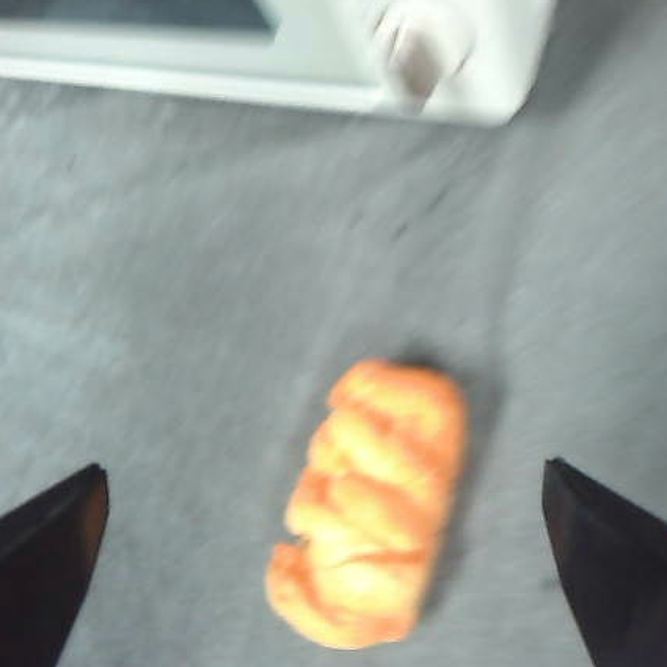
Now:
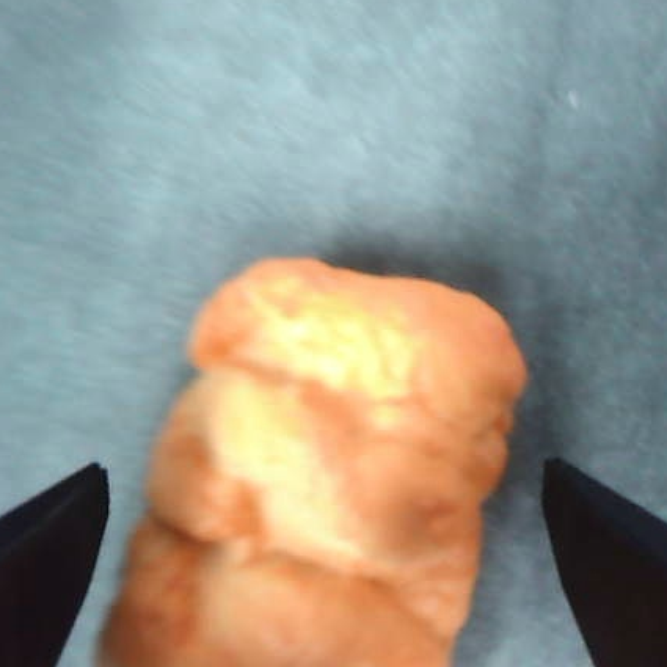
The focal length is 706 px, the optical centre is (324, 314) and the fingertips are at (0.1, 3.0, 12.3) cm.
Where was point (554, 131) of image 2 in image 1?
[508, 308]
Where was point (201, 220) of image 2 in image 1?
[342, 346]
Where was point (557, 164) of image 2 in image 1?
[508, 324]
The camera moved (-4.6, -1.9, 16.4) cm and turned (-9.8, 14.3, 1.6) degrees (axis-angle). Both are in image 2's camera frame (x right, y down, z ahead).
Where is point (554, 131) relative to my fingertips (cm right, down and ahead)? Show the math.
Match in image 1: (508, 308)
Lens distortion: small
With the camera's turn undone = (508, 308) rotated by (9.8, -14.3, -1.6) degrees = (327, 185)
Disparity in x = 327 - 554 = -227 px
Pixels from centre = 327 - 324 = 3 px
Depth = (focal length * move right - pixels from centre * move ahead) / disparity = (706 * (-4.6) - 3 * 16.4) / (-227) = (-3247.6 - 49.2) / (-227) = -3296.8 / (-227) = 14.5 cm
Right of the camera = (x - centre x) * depth / focal length = (554 - 324) * 14.5 / 706 = 4.7 cm
Down from the camera = (y - centre y) * depth / focal length = (131 - 314) * 14.5 / 706 = -3.8 cm
From the fingertips = (right, down, depth) - fingertips = (4.7, -3.8, 14.5) - (0.1, 3.0, 12.3) = (4.6, -6.8, 2.2) cm
If I closed now, would that point be between the fingertips? no
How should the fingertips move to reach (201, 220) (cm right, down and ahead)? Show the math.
Match in image 1: (342, 346)
Lens distortion: small
With the camera's turn undone = (342, 346) rotated by (9.8, -14.3, -1.6) degrees = (161, 225)
Disparity in x = 161 - 201 = -40 px
Pixels from centre = 161 - 324 = -163 px
Depth = (focal length * move right - pixels from centre * move ahead) / disparity = (706 * (-4.6) - (-163) * 16.4) / (-40) = (-3247.6 - (-2673.2)) / (-40) = -574.4 / (-40) = 14.4 cm
Right of the camera = (x - centre x) * depth / focal length = (201 - 324) * 14.4 / 706 = -2.5 cm
Down from the camera = (y - centre y) * depth / focal length = (220 - 314) * 14.4 / 706 = -1.9 cm
From the fingertips = (right, down, depth) - fingertips = (-2.5, -1.9, 14.4) - (0.1, 3.0, 12.3) = (-2.6, -4.9, 2.1) cm
If I closed now, would that point be between the fingertips? no
